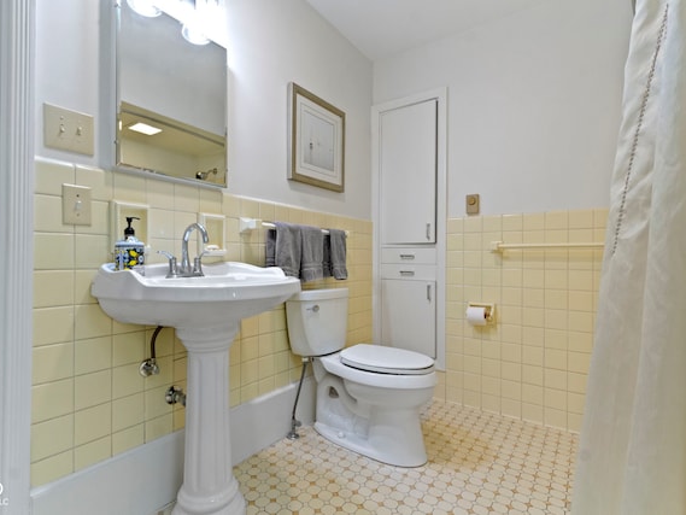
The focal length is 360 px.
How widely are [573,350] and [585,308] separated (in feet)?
0.73

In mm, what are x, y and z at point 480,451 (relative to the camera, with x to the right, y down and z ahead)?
(621, 878, 1634)

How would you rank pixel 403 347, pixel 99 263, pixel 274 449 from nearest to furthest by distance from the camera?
pixel 99 263
pixel 274 449
pixel 403 347

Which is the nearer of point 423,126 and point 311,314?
point 311,314

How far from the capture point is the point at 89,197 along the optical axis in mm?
1077

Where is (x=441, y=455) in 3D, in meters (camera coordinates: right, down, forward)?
(0.44, 0.88, 1.60)

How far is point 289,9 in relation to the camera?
183 cm

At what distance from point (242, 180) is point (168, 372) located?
0.83m

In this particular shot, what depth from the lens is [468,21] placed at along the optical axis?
6.70 feet

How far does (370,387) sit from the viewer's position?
1.51 m

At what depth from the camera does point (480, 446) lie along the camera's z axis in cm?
168

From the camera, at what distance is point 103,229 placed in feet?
3.65

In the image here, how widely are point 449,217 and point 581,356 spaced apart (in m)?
0.99

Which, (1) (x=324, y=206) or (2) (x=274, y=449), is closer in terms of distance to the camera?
(2) (x=274, y=449)

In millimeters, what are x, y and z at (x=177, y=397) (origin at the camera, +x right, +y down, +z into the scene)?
(-582, 492, 1259)

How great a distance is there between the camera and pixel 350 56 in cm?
226

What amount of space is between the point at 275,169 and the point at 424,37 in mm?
1309

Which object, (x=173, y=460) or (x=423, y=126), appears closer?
(x=173, y=460)

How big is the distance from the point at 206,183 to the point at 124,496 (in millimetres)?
1098

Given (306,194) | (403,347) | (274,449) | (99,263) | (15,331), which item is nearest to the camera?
(15,331)

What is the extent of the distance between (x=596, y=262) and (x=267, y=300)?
1.61 m

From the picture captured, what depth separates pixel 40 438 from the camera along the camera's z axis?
0.98 meters

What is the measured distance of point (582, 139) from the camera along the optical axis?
1804 millimetres
